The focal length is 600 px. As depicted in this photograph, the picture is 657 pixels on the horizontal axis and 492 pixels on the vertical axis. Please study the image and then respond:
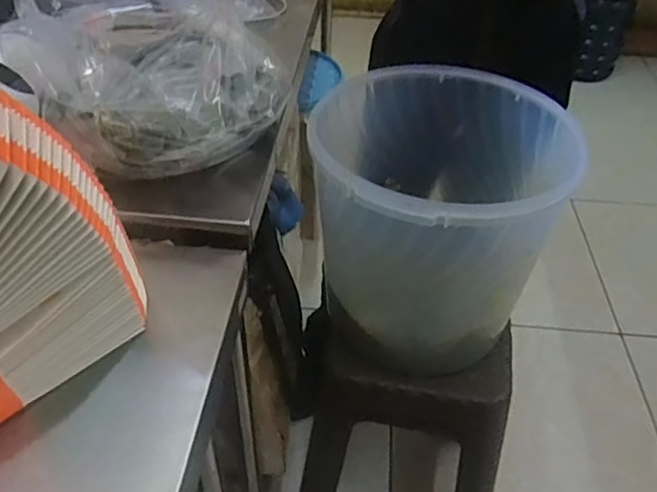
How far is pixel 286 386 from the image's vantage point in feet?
3.331

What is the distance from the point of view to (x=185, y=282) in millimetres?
625

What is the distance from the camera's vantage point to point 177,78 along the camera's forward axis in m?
0.647

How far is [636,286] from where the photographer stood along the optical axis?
6.049 feet

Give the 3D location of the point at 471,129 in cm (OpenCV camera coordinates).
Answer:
(21.8, -17.8, 90.7)

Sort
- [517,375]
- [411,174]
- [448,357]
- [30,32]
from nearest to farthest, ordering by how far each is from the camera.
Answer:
[30,32] → [448,357] → [411,174] → [517,375]

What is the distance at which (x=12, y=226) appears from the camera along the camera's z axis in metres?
0.373

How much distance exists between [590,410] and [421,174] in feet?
2.714

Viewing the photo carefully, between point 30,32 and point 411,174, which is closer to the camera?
point 30,32

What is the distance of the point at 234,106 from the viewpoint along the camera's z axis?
629 mm

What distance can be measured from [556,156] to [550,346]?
2.861ft

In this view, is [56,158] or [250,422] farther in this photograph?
[250,422]

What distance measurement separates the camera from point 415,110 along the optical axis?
0.910m

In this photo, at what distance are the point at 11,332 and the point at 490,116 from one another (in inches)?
27.66

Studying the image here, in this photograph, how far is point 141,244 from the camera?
607 mm

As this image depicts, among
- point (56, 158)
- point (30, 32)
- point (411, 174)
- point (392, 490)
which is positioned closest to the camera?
point (56, 158)

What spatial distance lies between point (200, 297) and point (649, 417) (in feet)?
3.927

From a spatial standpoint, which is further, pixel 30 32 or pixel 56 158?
pixel 30 32

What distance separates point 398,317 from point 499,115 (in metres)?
0.330

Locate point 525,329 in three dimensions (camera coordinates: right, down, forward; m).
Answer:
(0.517, 0.220, 1.566)

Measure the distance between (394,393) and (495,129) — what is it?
41.8 centimetres

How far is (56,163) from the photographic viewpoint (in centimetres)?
38.9

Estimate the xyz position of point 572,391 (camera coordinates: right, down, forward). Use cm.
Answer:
(59.6, 35.6, 145.6)
